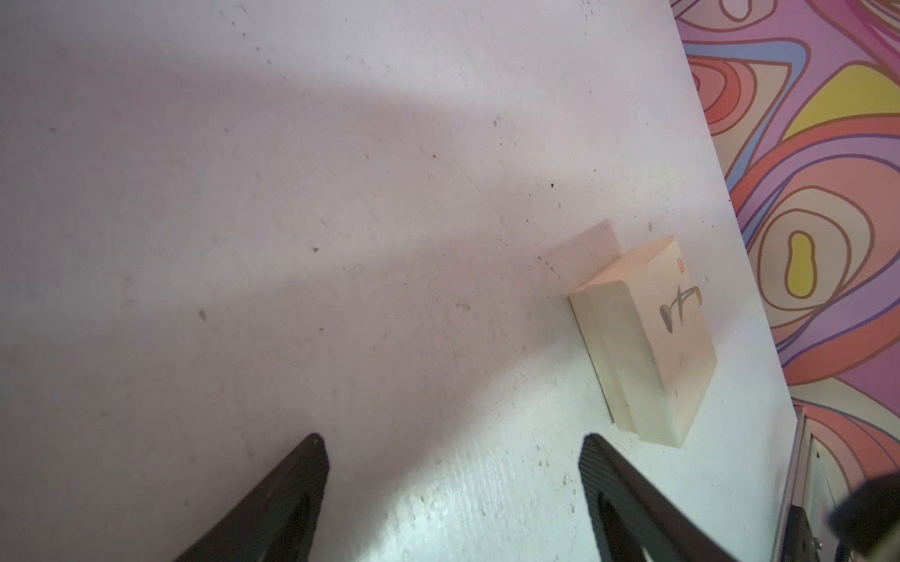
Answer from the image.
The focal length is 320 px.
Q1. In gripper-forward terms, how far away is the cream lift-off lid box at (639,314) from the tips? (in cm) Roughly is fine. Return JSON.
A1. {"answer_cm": 8}

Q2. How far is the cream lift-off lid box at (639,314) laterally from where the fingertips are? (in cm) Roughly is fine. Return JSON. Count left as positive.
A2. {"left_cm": -10}

